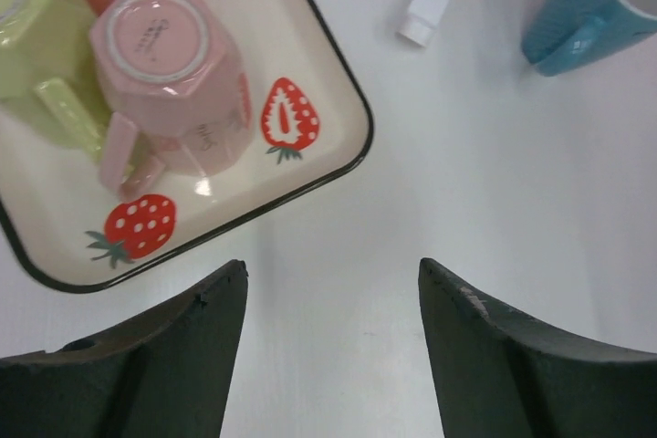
Which direction would be a mistaken instruction for sliding from the yellow-green mug at <16, 47> over to the salmon mug at <172, 78> in this image, right or left?
[1] left
[2] right
Answer:
1
Which would be the incorrect pick if the instruction was 'take the one on the right in this view', the salmon mug at <172, 78> or the yellow-green mug at <16, 47>?
[1] the salmon mug
[2] the yellow-green mug
Answer:
2
For a narrow frame that holds only half the photo, right or left, which half should go in so the part of the strawberry-print tray at <87, 241> is excluded?
[1] right
[2] left
Answer:
1
